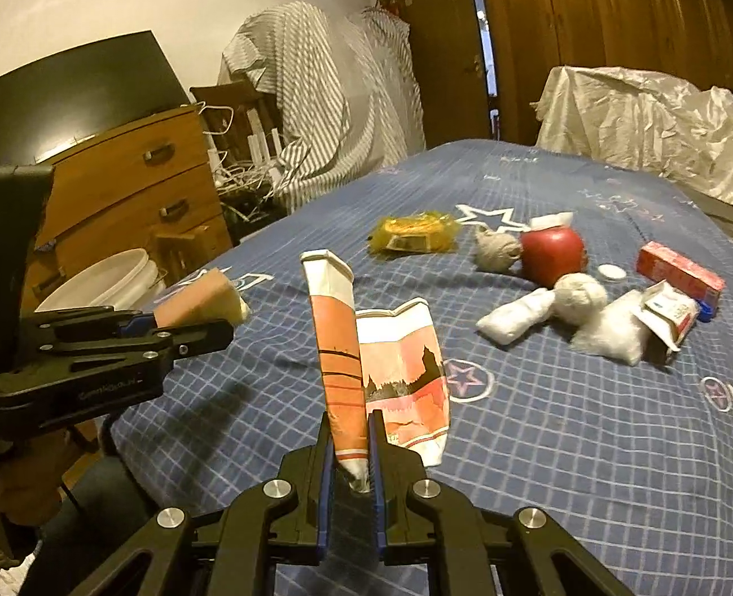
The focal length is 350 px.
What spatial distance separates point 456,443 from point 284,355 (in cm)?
14.7

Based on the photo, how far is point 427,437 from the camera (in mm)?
136

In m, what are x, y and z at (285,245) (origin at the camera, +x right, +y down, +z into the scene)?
(-0.111, -0.075, 0.472)

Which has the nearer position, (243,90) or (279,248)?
(279,248)

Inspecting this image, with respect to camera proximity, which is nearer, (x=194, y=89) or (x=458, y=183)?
(x=458, y=183)

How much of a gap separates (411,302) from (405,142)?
183.1cm

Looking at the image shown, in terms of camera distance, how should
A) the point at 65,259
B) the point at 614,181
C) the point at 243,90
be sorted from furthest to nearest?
1. the point at 243,90
2. the point at 614,181
3. the point at 65,259

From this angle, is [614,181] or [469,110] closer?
[614,181]

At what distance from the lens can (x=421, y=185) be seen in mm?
661

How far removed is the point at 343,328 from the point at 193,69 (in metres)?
1.67

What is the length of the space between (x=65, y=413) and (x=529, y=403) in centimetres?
24.6

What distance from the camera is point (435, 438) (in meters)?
0.14

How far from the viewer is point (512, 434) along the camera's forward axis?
0.586 feet

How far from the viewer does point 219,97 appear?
1.26m

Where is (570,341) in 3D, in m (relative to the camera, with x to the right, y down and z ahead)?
(0.164, 0.030, 0.242)

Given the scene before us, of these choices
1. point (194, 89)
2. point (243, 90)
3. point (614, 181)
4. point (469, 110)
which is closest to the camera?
point (614, 181)

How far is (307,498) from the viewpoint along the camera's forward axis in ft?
0.24

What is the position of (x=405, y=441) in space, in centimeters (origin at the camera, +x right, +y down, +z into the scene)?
(1.6, 5.8, 13.2)

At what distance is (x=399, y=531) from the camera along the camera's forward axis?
0.06m

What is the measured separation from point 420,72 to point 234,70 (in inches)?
57.99

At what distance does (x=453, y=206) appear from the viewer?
0.55 m

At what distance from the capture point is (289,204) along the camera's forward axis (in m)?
1.25

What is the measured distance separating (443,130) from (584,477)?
2618 millimetres
